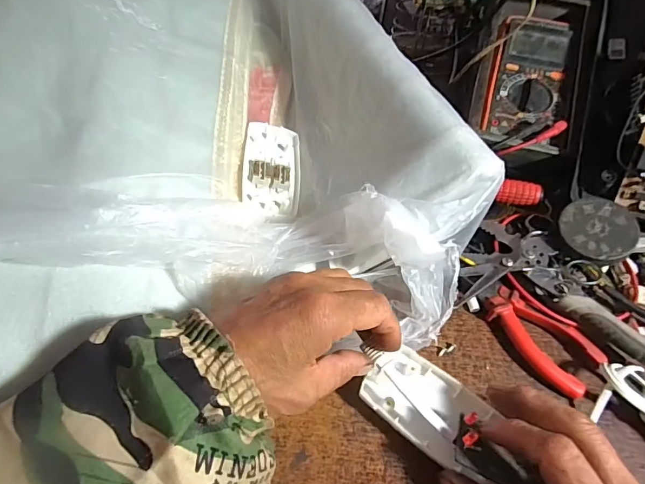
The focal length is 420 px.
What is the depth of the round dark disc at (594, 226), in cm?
35.0
